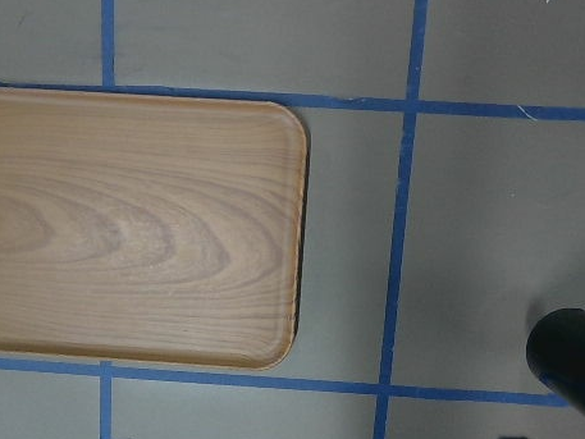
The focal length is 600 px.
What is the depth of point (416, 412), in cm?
51.6
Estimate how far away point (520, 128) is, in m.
0.471
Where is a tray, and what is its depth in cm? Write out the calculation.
Pixel: (109, 225)
Opposite edges: (104, 355), (119, 95)
Size in the image = √((119 - 104)² + (355 - 95)²) = 260 px
Actual size ≈ 22.0 cm
Distance from the camera = focal length × actual size / size in the image = 600 × 22.0 / 260 = 50.8 cm
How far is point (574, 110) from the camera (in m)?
0.467
